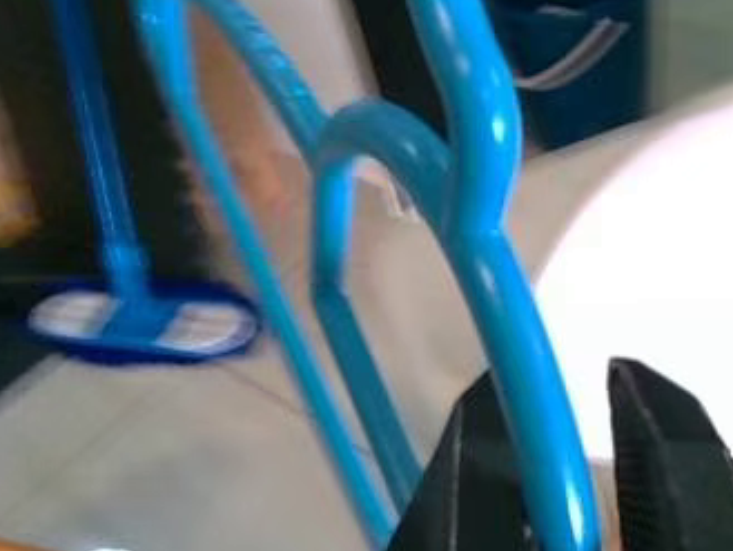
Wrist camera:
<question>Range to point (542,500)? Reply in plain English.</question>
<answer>Around 7.3 centimetres.</answer>
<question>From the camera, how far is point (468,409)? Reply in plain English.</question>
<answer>It's roughly 8.5 centimetres from the lens.</answer>
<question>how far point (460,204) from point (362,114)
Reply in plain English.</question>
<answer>Looks like 3.3 centimetres.</answer>
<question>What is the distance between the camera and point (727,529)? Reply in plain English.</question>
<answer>Estimated at 7.1 centimetres.</answer>
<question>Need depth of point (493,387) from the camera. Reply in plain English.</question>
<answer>Roughly 8.8 centimetres.</answer>
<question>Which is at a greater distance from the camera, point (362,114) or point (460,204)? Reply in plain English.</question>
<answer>Point (362,114) lies farther out.</answer>
